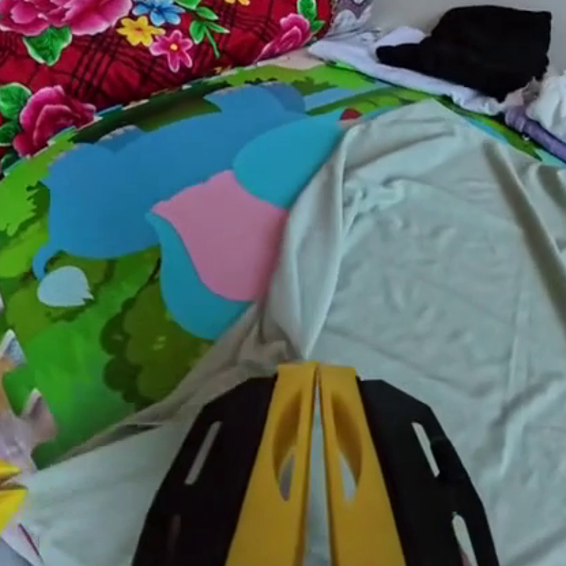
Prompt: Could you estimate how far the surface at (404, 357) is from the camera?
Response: 23.6 cm or so.

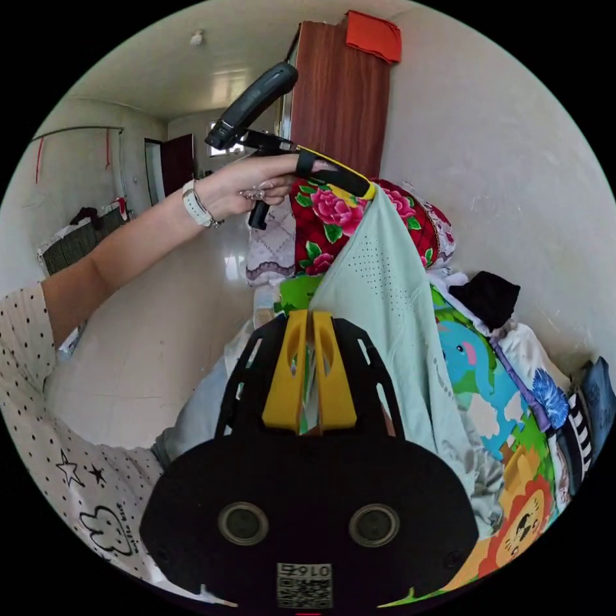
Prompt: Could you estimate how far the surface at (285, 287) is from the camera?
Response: 59.1 cm or so.

